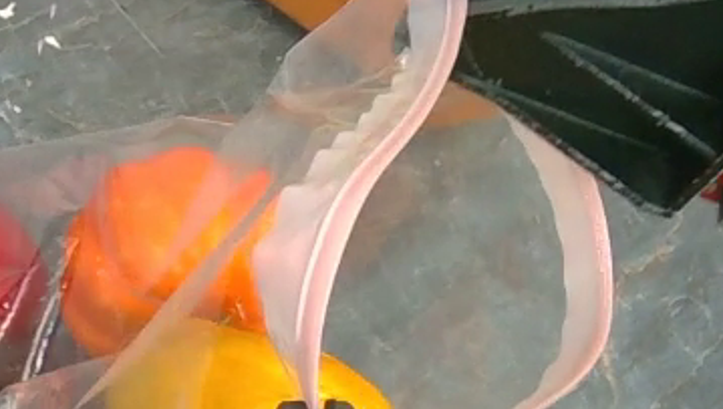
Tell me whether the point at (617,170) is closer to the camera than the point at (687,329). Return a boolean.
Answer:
true
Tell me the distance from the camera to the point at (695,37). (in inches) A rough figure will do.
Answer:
7
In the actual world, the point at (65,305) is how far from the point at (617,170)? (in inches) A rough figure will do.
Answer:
7
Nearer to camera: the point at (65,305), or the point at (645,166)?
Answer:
point at (645,166)
